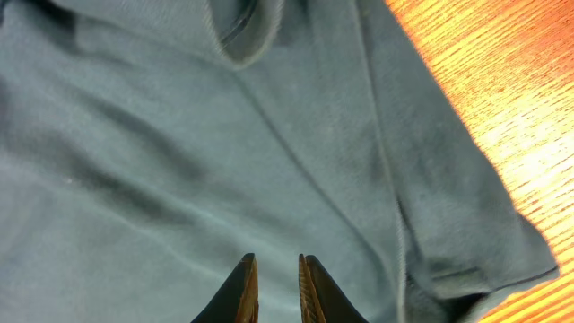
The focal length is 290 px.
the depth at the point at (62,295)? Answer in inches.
7.6 inches
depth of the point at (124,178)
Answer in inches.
6.7 inches
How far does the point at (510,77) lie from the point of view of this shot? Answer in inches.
5.9 inches
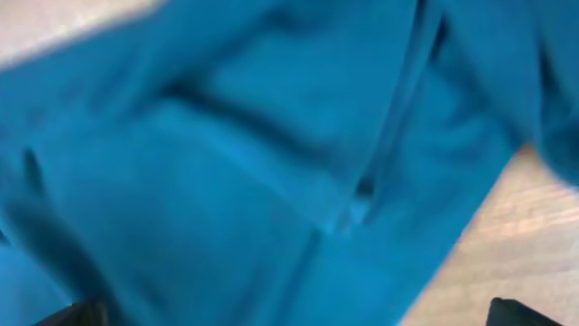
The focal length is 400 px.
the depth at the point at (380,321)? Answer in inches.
10.2 inches
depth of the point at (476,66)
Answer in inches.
8.0 inches
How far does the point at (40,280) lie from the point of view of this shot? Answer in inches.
13.0 inches
